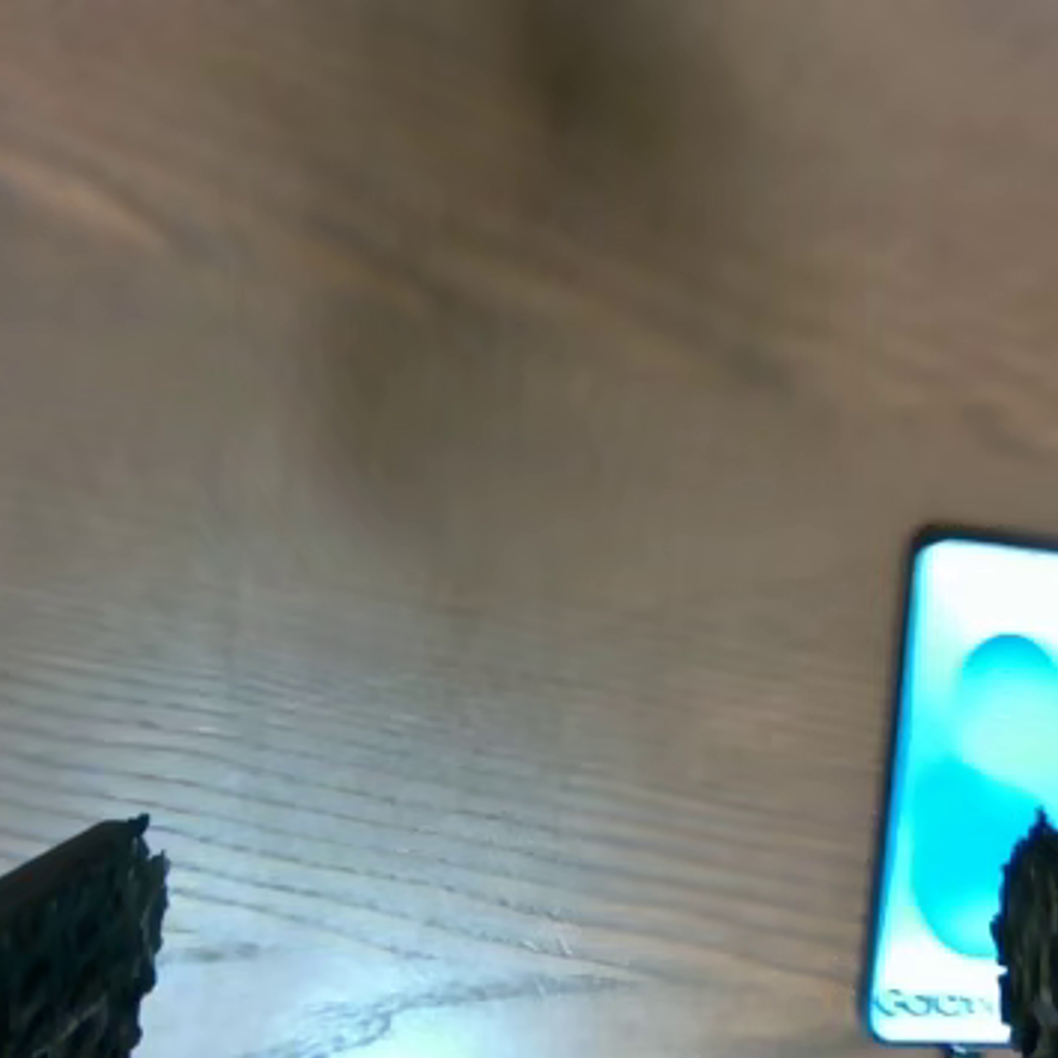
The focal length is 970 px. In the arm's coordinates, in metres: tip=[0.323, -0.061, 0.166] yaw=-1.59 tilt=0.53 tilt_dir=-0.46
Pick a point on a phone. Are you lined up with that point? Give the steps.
Phone: at (1014, 597)
Going straight down, the gripper lands at: (428, 667)
Gap right in the picture ≈ 0.182 m
Gap up in the picture ≈ 0.019 m
Picture right, in the arm's axes = (cos(yaw), sin(yaw)) = (cos(-1.59), sin(-1.59)) = (-0.019, -1.000)
Picture up, in the arm's axes = (-sin(yaw), cos(yaw)) = (1.000, -0.019)
Move = gap right · picture right + gap up · picture up = 0.182 · (-0.019, -1.000) + 0.019 · (1.000, -0.019) = (0.016, -0.182) m
New position = tip + move = (0.323, -0.061) + (0.016, -0.182) = (0.339, -0.243) m
Length of the move = √(0.016² + (-0.182)²) = 0.183 m
Lined up (within 0.02 m)? 0.183 ≥ 0.02, so no
